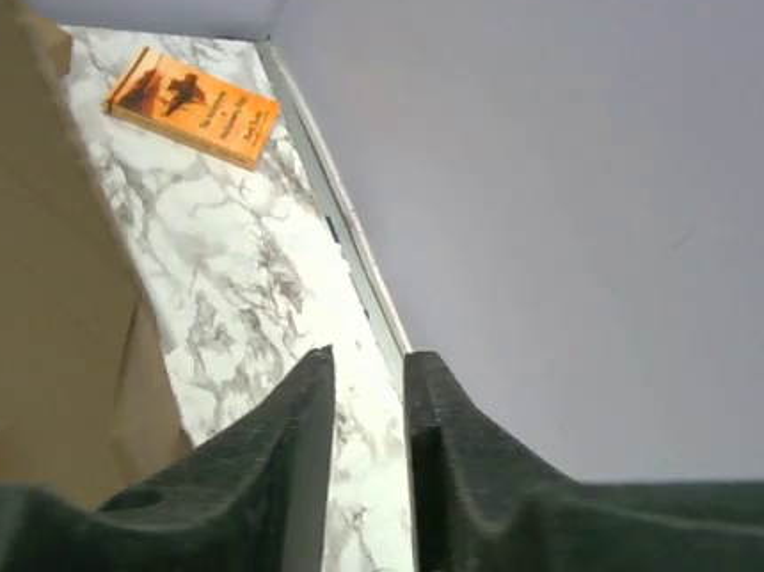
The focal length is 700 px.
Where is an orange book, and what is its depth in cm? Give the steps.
Position in the image: (162, 95)
Edges: (123, 77), (268, 136)
Span in the image = √((268 - 123)² + (136 - 77)²) = 157 px
True span ≈ 17.3 cm
Depth = focal length · true span / span in the image = 700 · 17.3 / 157 = 77.1 cm
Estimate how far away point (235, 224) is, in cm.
74.7
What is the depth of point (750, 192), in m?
0.416
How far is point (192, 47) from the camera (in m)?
0.895
